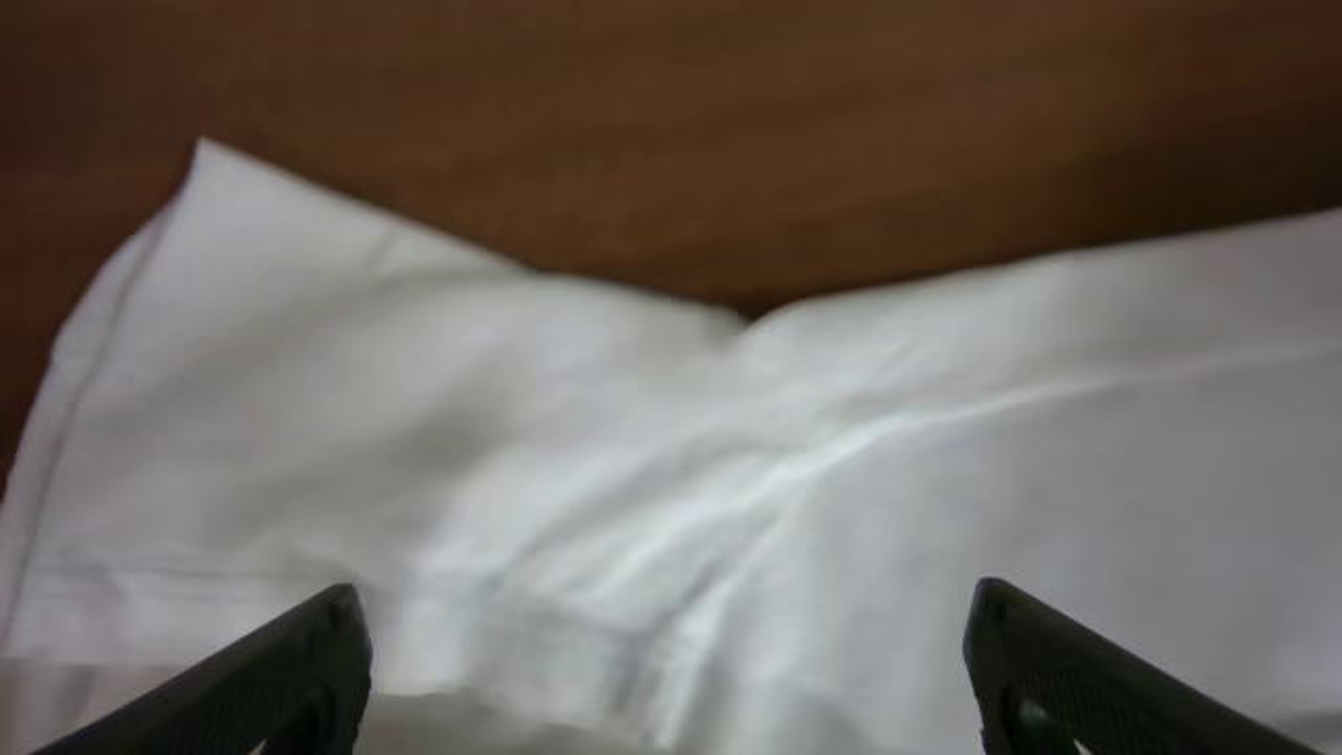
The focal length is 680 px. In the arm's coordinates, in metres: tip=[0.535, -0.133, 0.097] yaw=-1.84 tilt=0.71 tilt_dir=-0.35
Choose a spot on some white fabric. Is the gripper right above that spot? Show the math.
White fabric: at (663, 512)
Spot straight below the gripper: (645, 585)
Offset right in the picture: about 0.005 m
Offset up in the picture: about 0.021 m
Picture right, in the arm's axes = (cos(yaw), sin(yaw)) = (cos(-1.84), sin(-1.84)) = (-0.266, -0.964)
Picture up, in the arm's axes = (-sin(yaw), cos(yaw)) = (0.964, -0.266)
Move = offset right * picture right + offset up * picture up = 0.005 * (-0.266, -0.964) + 0.021 * (0.964, -0.266) = (0.019, -0.010) m
New position = tip + move = (0.535, -0.133) + (0.019, -0.010) = (0.554, -0.143) m
Distance to move = sqrt(0.019^2 + (-0.010)^2) = 0.021 m
Lined up (within 0.02 m)? 0.021 >= 0.02, so no
